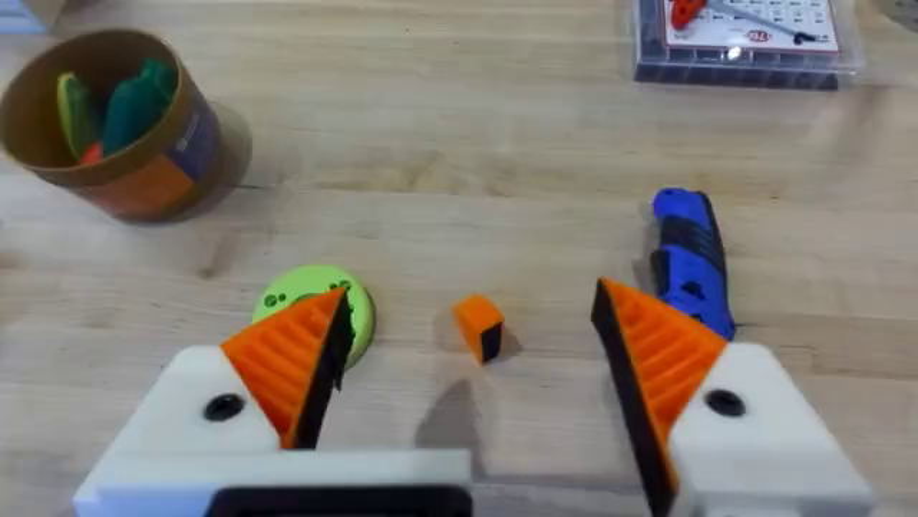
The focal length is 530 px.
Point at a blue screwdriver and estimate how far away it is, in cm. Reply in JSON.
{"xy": [689, 259], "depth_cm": 38.4}
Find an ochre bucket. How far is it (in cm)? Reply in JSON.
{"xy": [136, 158], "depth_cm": 37.9}
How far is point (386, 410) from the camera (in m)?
0.386
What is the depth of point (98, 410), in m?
0.395
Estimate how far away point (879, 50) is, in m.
0.495
